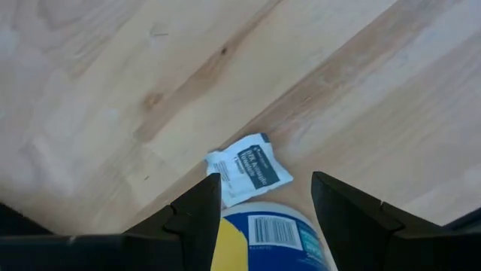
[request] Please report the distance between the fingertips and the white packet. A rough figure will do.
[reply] The gap between the jaw tips and the white packet is about 3 in.
